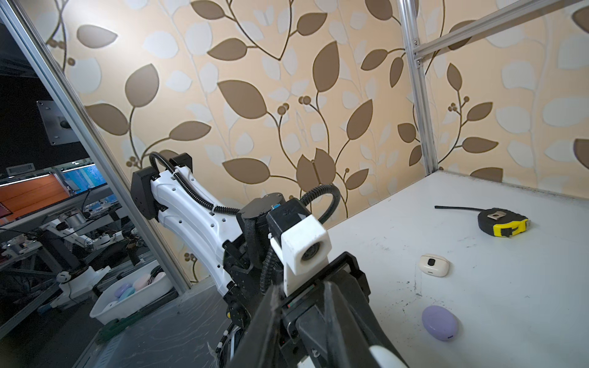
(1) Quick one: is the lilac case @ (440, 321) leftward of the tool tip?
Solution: Nope.
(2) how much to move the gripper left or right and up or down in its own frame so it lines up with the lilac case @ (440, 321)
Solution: Right: 231 millimetres and down: 259 millimetres.
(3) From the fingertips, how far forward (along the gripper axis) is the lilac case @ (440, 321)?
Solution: 146 millimetres.
